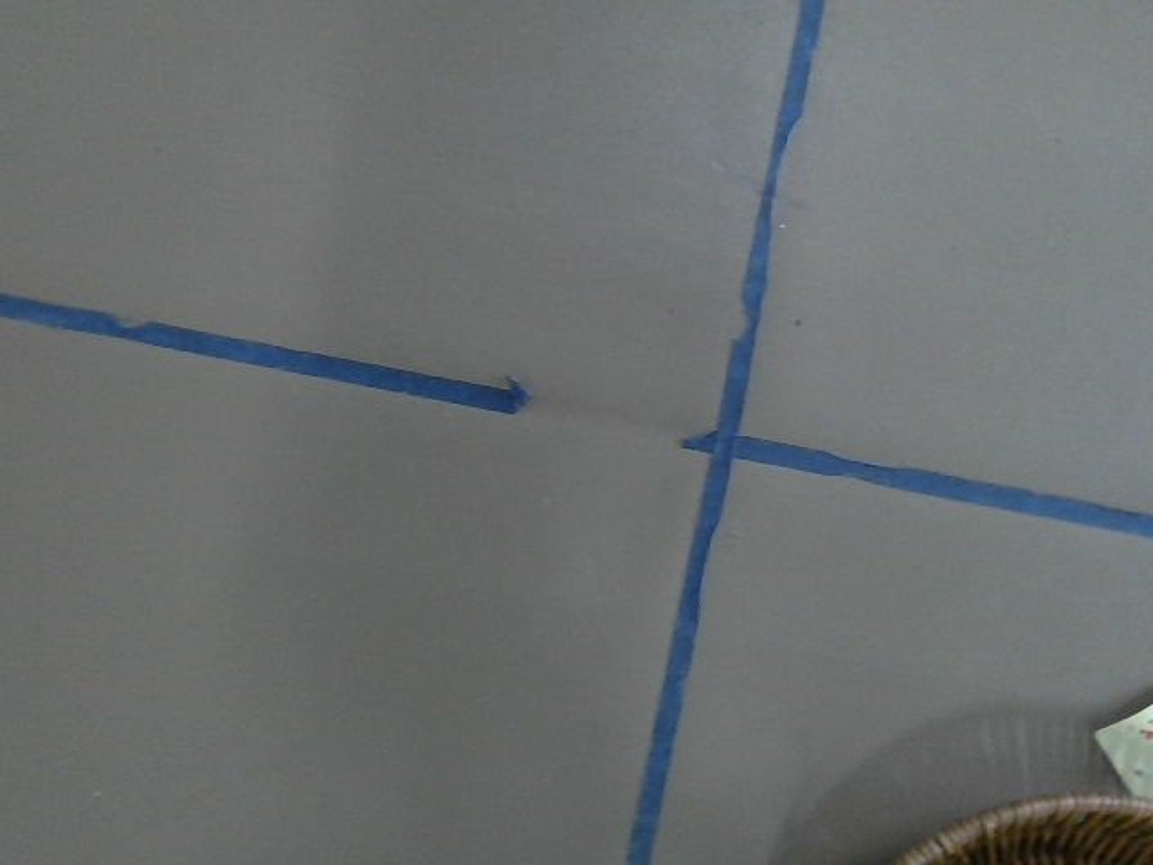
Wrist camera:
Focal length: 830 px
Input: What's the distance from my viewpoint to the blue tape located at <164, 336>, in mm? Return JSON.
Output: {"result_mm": 362}
